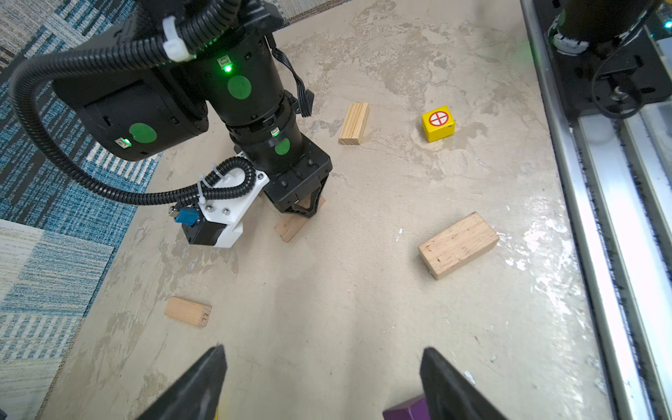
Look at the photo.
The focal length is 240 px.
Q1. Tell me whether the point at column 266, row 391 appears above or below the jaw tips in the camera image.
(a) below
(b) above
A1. a

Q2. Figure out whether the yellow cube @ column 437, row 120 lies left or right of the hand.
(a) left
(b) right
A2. b

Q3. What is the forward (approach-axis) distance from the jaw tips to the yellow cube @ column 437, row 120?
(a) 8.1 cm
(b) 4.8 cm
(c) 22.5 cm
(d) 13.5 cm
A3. c

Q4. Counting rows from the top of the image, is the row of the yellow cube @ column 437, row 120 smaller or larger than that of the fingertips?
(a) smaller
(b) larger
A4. a

